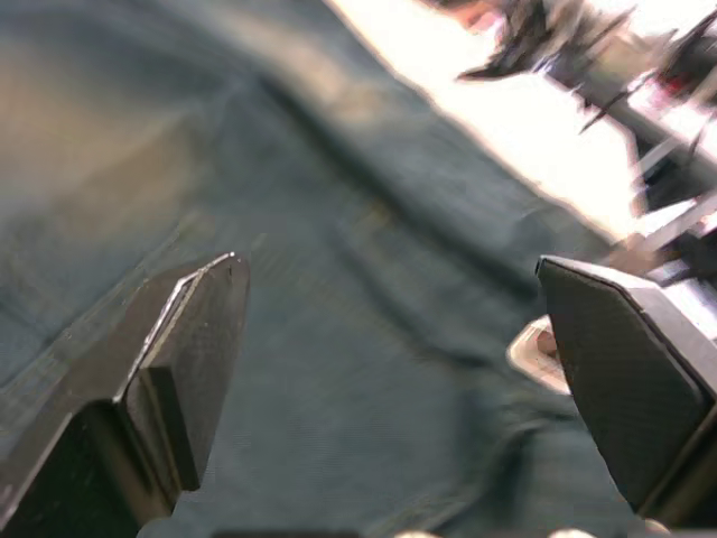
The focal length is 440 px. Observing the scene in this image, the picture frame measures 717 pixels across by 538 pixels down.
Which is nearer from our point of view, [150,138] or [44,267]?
[44,267]

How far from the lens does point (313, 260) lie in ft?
0.901

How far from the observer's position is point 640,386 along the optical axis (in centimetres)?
6.8

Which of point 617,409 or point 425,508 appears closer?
point 617,409

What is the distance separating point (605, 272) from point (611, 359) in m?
0.017

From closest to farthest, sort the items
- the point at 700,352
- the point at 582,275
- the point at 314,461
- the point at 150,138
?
the point at 700,352
the point at 582,275
the point at 314,461
the point at 150,138

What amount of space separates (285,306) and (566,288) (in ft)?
0.575

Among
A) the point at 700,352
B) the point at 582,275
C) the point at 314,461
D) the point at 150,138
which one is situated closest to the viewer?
the point at 700,352

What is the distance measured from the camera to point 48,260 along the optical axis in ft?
0.683

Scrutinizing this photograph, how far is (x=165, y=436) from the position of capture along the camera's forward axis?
6.6 centimetres

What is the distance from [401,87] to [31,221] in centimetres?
41.2

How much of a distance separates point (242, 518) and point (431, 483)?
0.089 metres

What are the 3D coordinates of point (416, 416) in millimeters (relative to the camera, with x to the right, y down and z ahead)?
(30, 78, 231)

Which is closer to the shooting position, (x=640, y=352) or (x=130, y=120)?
(x=640, y=352)

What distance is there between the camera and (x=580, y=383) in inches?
3.39

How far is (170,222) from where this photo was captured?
25.2 cm

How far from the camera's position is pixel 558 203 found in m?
0.475

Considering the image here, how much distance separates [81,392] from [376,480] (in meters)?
0.172

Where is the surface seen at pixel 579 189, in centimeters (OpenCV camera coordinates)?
(26.6, -9.4, 53.1)

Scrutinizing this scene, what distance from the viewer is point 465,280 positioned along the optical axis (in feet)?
1.034

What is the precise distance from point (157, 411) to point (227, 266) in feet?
0.115

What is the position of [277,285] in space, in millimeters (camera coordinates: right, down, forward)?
(-47, 10, 253)

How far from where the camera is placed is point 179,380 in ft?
0.211
